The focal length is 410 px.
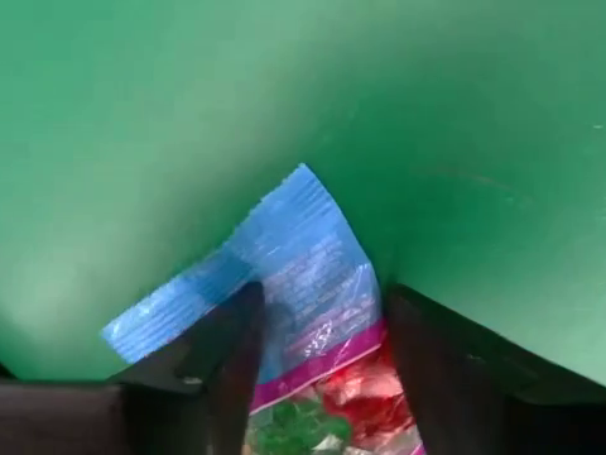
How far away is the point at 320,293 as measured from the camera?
0.103 metres

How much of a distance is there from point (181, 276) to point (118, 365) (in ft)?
0.121

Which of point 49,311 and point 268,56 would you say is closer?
point 268,56

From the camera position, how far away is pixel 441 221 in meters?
0.099

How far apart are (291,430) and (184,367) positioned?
2.64 inches

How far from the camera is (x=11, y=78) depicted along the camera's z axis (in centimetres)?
9.3

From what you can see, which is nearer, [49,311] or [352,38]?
[352,38]

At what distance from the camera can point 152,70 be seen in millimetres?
91

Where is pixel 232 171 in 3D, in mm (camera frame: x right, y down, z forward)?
(-17, -13, 97)

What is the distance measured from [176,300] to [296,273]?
0.111ft

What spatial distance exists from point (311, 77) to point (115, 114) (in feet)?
0.153

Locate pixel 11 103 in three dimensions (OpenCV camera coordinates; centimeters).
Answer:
(-7.0, -3.0, 9.4)

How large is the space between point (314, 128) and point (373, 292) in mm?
43

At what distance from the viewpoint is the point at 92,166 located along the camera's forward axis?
0.098 m

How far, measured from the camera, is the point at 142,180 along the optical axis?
99mm

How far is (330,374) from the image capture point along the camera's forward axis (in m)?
0.111

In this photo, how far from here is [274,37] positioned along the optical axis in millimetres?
88

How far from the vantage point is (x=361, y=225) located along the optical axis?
100 mm

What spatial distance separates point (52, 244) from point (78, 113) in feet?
0.120

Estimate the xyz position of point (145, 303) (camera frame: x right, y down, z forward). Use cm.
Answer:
(-4.3, 2.1, 11.0)
